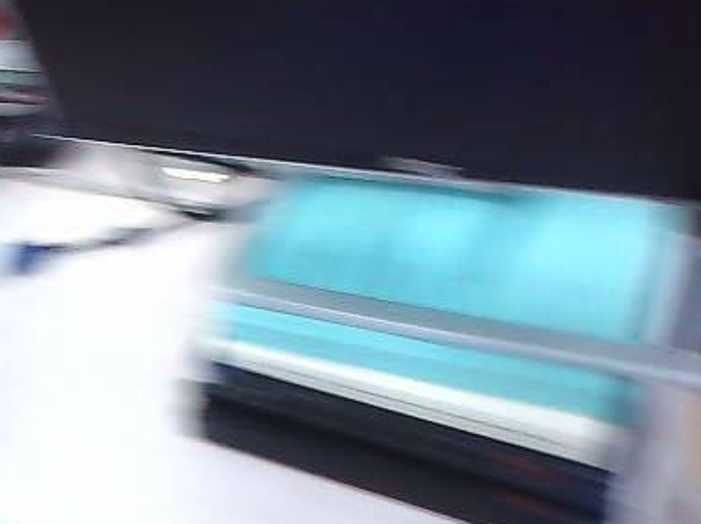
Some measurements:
Query: At what distance from the camera does the spot at column 234, row 521 appear?
Result: ~53.4 cm
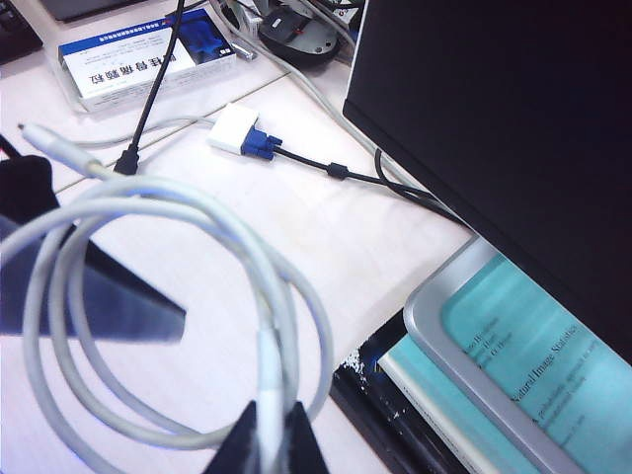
Query: At what distance from the camera does the spot at column 70, row 46 appear?
Result: ~54.2 cm
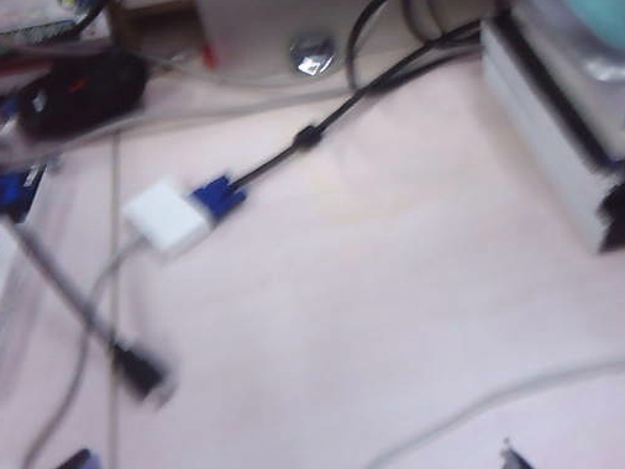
Query: At what distance from the camera does the spot at column 474, row 211 appear?
Result: ~40.3 cm
